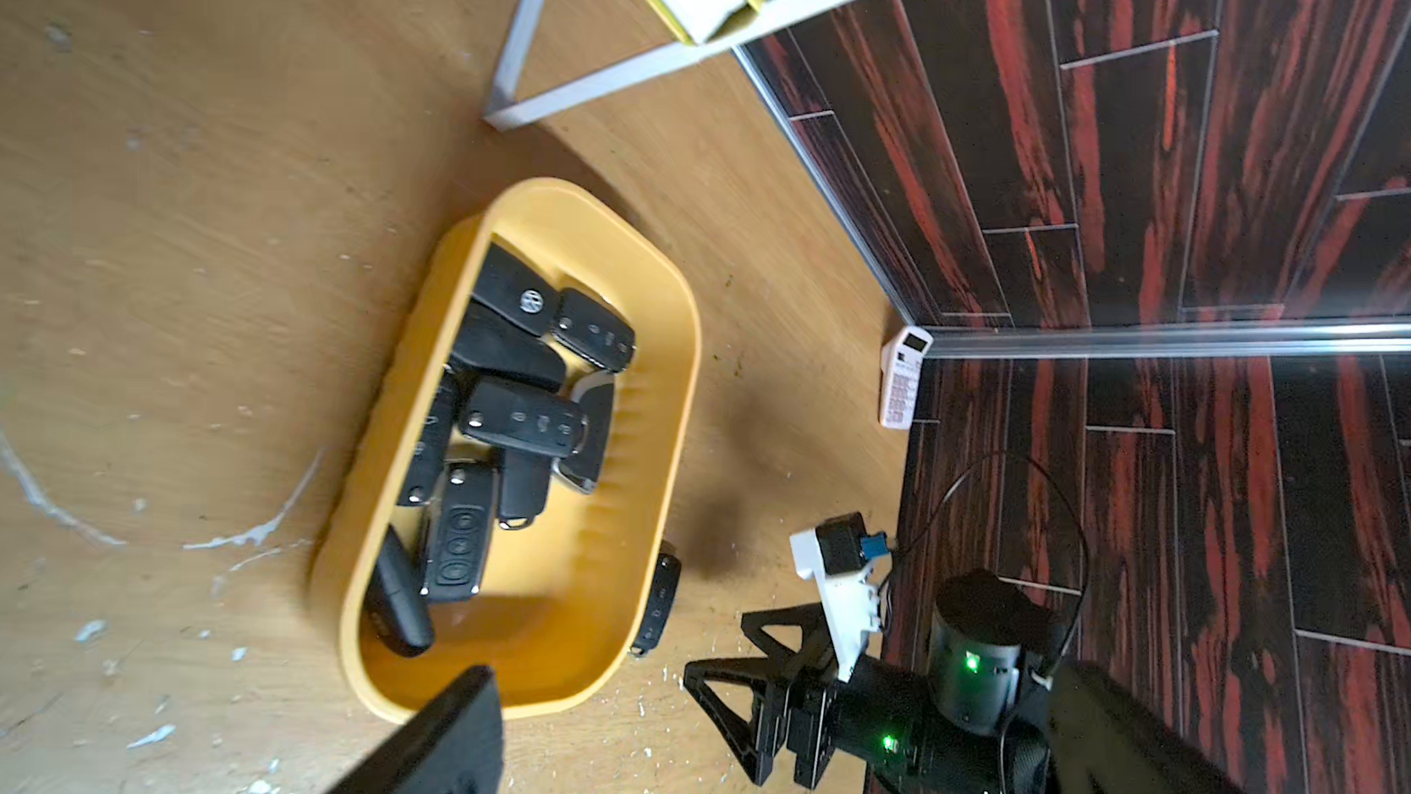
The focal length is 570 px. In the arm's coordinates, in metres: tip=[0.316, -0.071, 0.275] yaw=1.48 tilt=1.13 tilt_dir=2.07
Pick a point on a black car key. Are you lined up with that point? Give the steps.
Black car key: pixel (588, 328)
Spot straight below the gripper: (191, 526)
Error right in the picture ≈ 0.179 m
Error up in the picture ≈ 0.092 m
Picture right, in the arm's axes = (cos(yaw), sin(yaw)) = (cos(1.48), sin(1.48)) = (0.091, 0.996)
Picture up, in the arm's axes = (-sin(yaw), cos(yaw)) = (-0.996, 0.091)
Move = error right * picture right + error up * picture up = 0.179 * (0.091, 0.996) + 0.092 * (-0.996, 0.091) = (-0.075, 0.187) m
New position = tip + move = (0.316, -0.071) + (-0.075, 0.187) = (0.241, 0.116) m
Distance to move = sqrt((-0.075)^2 + 0.187^2) = 0.201 m
Lined up (within 0.02 m)? 0.201 >= 0.02, so no
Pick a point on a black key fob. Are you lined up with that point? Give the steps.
Black key fob: pixel (576, 469)
Spot straight below the gripper: (191, 526)
Error right in the picture ≈ 0.176 m
Error up in the picture ≈ 0.005 m
Picture right, in the arm's axes = (cos(yaw), sin(yaw)) = (cos(1.48), sin(1.48)) = (0.091, 0.996)
Picture up, in the arm's axes = (-sin(yaw), cos(yaw)) = (-0.996, 0.091)
Move = error right * picture right + error up * picture up = 0.176 * (0.091, 0.996) + 0.005 * (-0.996, 0.091) = (0.011, 0.176) m
New position = tip + move = (0.316, -0.071) + (0.011, 0.176) = (0.327, 0.105) m
Distance to move = sqrt(0.011^2 + 0.176^2) = 0.176 m
Lined up (within 0.02 m)? 0.176 >= 0.02, so no
